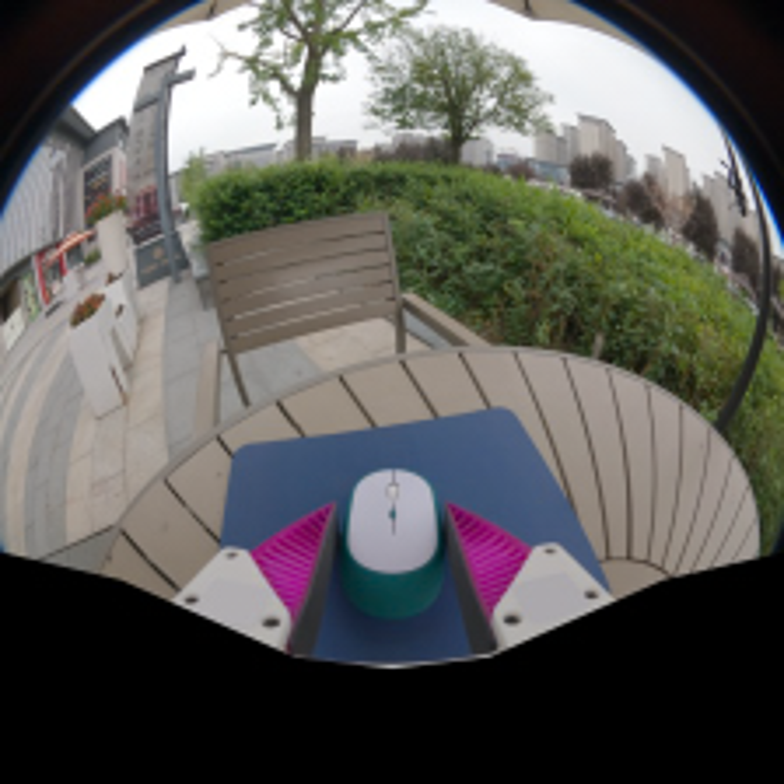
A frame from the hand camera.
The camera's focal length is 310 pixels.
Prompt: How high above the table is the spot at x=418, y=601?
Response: 0.023 meters

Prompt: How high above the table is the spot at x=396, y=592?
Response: 0.035 meters

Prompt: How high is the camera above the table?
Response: 0.200 meters

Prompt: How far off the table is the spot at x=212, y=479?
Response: 0.000 meters

